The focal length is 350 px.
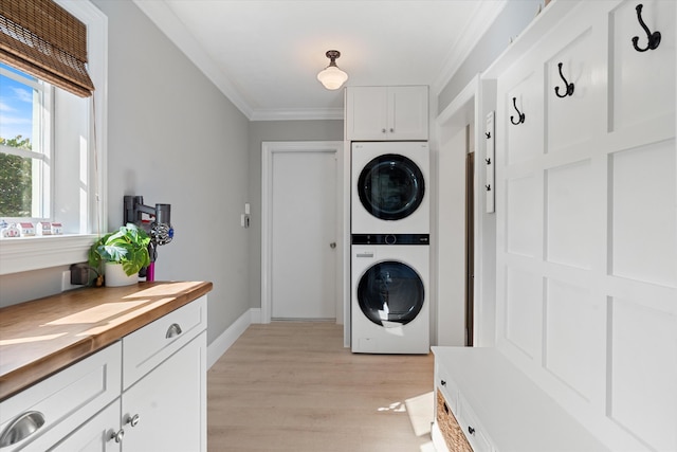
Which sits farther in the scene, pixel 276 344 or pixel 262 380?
pixel 276 344

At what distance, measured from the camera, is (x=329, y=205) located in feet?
13.5

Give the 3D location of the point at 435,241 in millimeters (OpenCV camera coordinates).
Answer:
(882, 145, 3227)

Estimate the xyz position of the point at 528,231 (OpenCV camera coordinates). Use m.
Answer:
(0.84, 0.02, 1.57)

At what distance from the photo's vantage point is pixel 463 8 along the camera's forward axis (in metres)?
2.04

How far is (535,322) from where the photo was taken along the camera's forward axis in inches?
58.8

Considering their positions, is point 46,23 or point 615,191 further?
point 46,23

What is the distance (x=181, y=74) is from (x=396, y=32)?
1.44m

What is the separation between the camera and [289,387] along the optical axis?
253cm

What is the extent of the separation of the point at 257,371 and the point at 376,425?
1126 millimetres

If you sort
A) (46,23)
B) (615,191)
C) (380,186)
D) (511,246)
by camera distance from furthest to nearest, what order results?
(380,186)
(511,246)
(46,23)
(615,191)

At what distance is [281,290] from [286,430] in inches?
86.8

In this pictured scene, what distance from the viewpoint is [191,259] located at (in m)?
2.52

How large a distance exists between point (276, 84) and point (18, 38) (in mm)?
2197

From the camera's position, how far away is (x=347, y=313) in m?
3.30

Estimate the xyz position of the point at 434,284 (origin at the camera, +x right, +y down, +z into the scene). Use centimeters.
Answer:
(88, 53, 324)

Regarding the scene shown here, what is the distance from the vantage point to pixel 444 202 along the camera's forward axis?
3.18 meters

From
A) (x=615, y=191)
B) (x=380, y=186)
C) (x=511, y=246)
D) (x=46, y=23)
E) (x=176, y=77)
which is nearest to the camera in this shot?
(x=615, y=191)

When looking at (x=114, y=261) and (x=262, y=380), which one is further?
(x=262, y=380)

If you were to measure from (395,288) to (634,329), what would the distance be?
7.36 feet

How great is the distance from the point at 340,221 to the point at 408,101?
151cm

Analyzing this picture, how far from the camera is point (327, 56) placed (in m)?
2.62

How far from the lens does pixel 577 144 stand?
1.21m
